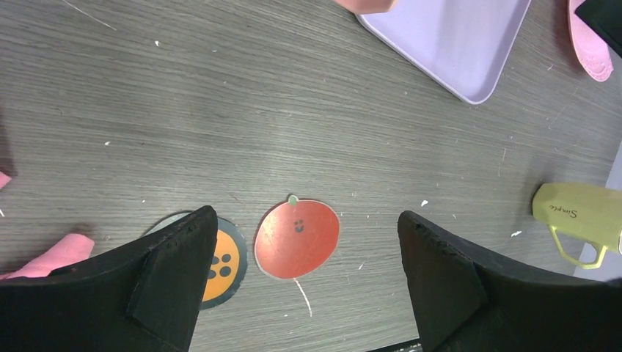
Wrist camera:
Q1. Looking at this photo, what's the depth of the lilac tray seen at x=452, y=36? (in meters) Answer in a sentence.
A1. The lilac tray has a depth from the camera of 0.325 meters.

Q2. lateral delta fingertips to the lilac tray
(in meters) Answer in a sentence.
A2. The lateral move that lines the hand up with the lilac tray is 0.149 meters right.

